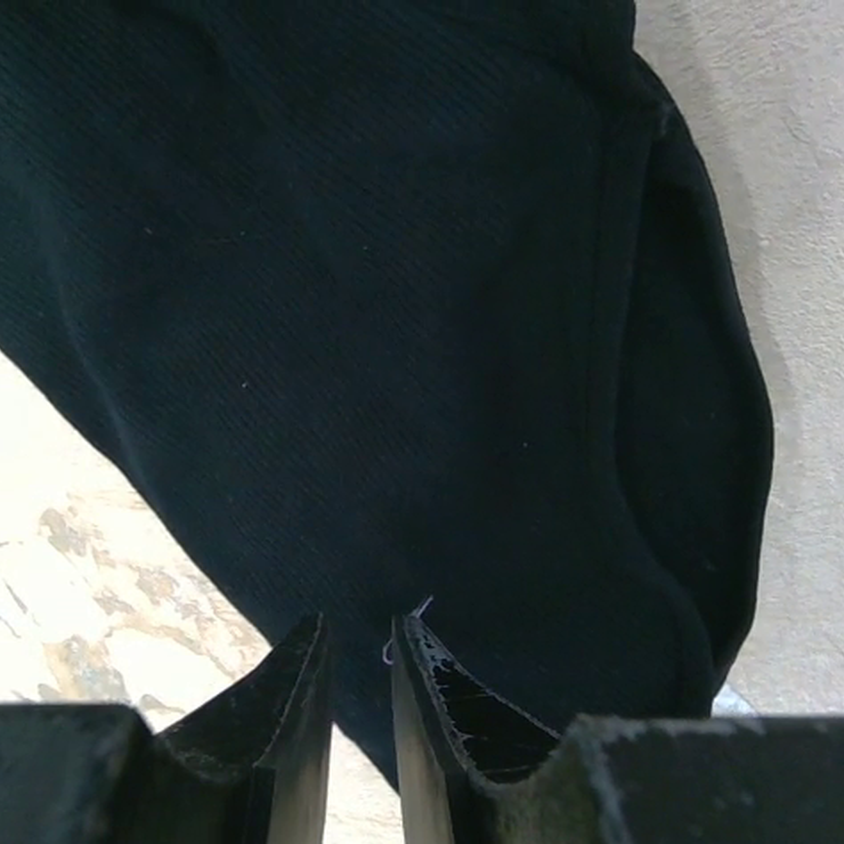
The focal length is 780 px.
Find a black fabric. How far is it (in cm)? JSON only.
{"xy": [321, 230], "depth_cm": 14.1}
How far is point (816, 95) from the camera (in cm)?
12.5
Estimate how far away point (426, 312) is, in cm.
14.0
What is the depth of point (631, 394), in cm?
14.1
